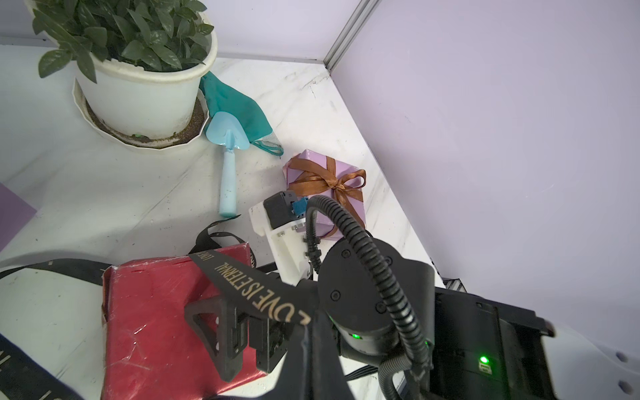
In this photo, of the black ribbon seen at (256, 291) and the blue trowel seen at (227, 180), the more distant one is the blue trowel.
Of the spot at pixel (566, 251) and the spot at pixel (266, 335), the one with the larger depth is the spot at pixel (566, 251).
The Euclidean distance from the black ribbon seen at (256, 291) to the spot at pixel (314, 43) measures 0.676 m.
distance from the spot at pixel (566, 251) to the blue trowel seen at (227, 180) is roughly 0.686 m
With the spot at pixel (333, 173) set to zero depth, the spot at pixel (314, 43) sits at 0.224 m.
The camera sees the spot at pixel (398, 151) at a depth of 0.662 m.
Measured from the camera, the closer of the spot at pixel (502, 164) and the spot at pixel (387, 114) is the spot at pixel (502, 164).
